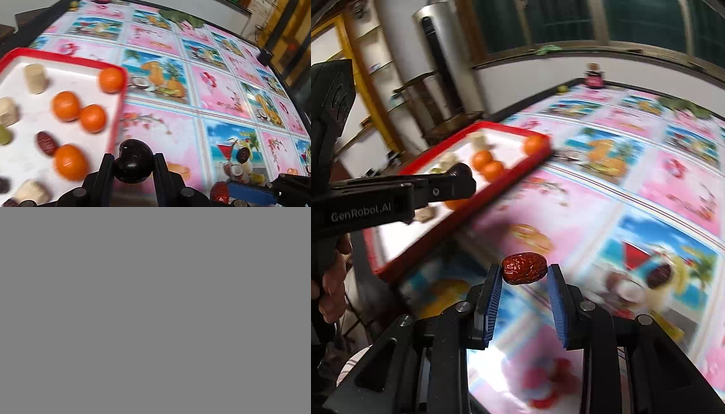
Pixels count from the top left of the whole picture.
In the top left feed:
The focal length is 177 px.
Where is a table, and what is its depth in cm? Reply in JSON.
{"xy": [228, 85], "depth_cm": 35.9}
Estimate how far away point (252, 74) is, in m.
0.451
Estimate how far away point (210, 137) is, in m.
0.251
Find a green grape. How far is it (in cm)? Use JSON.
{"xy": [1, 135], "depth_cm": 15.8}
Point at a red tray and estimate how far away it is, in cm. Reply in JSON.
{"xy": [117, 114], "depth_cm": 20.9}
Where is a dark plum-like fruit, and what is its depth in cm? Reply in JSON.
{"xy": [132, 165], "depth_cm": 10.9}
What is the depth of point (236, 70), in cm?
42.6
